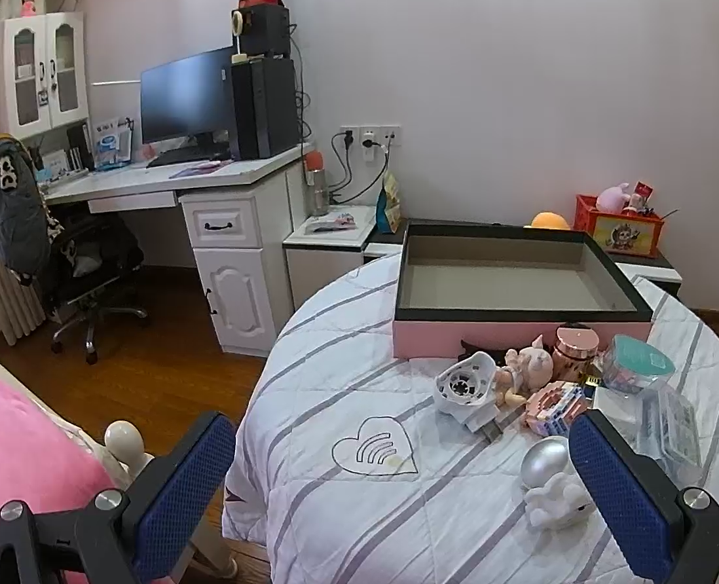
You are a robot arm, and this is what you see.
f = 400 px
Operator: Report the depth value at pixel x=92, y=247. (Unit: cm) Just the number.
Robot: 155
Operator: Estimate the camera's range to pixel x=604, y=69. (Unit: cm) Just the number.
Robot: 116
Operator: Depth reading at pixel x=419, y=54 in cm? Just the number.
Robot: 134
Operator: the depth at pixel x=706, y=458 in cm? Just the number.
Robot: 23
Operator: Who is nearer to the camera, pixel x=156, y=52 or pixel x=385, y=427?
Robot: pixel x=385, y=427
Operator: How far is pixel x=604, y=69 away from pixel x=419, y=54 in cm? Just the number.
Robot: 73
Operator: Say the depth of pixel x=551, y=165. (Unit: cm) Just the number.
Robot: 141
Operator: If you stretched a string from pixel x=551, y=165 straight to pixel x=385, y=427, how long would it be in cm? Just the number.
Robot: 145
